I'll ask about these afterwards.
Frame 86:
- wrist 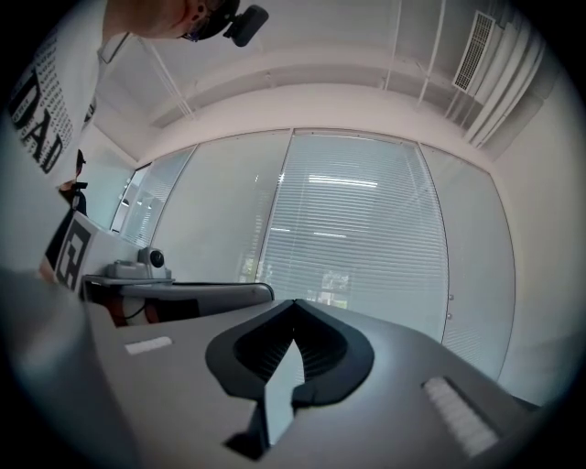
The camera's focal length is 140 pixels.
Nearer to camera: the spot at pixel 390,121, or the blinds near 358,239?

the blinds near 358,239

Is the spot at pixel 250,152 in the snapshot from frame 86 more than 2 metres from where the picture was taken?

no

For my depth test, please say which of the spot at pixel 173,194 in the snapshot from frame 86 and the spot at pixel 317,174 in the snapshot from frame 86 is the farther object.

the spot at pixel 173,194 in the snapshot from frame 86

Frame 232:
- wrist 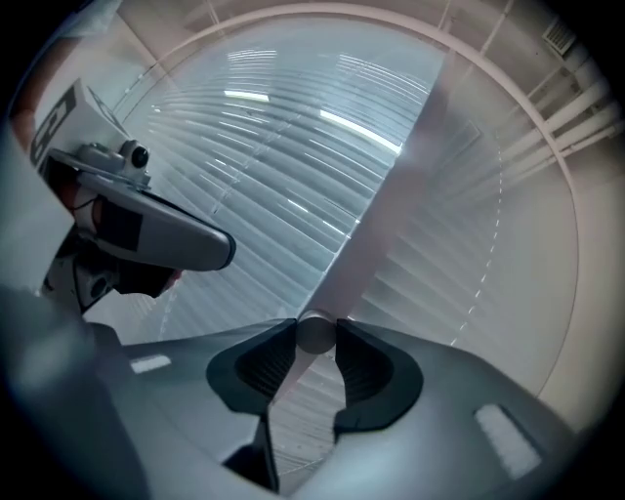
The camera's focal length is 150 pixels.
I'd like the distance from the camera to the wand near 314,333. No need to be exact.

0.10 metres

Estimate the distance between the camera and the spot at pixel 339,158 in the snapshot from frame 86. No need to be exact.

0.97 metres

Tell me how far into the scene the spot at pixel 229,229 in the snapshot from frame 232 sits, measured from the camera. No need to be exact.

0.16 metres

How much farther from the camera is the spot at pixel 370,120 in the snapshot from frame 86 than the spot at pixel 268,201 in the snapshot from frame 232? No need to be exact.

0.89 metres

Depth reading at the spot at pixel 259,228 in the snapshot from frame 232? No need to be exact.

0.16 metres

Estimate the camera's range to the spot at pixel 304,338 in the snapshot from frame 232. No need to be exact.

0.10 metres

